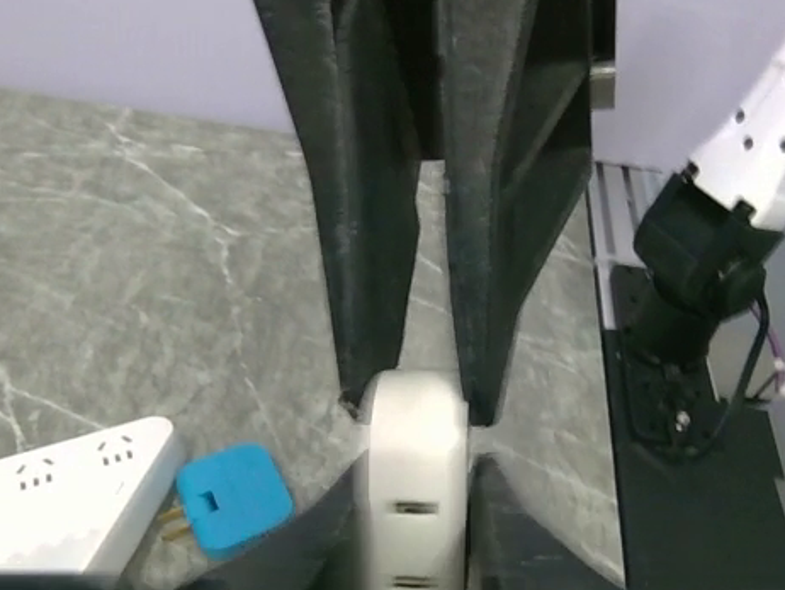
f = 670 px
Q: Which way, right or left in the camera view, would the white plug at x=415, y=465 need to slide to close the horizontal gap with the white power strip at x=68, y=507?
A: left
Q: Suppose a sheet of paper hides the photo's left half. Would most of the white power strip at x=68, y=507 be hidden?
A: yes
